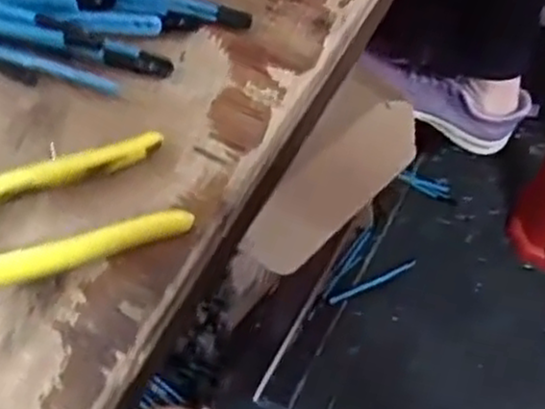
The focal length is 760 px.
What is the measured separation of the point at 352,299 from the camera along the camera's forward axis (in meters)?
1.156

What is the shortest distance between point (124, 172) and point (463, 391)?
863mm

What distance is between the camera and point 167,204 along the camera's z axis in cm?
35.0

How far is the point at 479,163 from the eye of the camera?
4.168 ft

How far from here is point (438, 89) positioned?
3.343 feet

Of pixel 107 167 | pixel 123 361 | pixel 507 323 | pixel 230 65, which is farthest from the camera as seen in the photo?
pixel 507 323

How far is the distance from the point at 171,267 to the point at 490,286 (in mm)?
927

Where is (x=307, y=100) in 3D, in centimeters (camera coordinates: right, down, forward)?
(1.7, -5.1, 37.6)

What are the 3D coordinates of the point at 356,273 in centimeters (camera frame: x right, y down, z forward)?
(12.6, 10.4, 116.7)

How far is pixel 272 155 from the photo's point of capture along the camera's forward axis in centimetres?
36.2

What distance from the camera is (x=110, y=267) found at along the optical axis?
32.9cm

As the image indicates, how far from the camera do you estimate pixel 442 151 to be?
4.162ft

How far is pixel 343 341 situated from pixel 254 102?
80.2cm

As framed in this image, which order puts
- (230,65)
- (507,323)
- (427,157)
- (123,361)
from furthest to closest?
(427,157) > (507,323) > (230,65) > (123,361)

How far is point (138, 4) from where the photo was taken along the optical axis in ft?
1.244

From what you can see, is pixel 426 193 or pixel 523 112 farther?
pixel 426 193

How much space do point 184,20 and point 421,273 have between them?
2.844ft

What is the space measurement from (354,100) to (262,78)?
0.532 m

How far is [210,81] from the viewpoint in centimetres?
37.9

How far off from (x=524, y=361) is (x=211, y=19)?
0.889 m

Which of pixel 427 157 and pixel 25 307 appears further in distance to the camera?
pixel 427 157

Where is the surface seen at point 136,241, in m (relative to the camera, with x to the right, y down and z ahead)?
(-0.059, 0.016, 0.329)

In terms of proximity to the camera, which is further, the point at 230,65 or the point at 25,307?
the point at 230,65
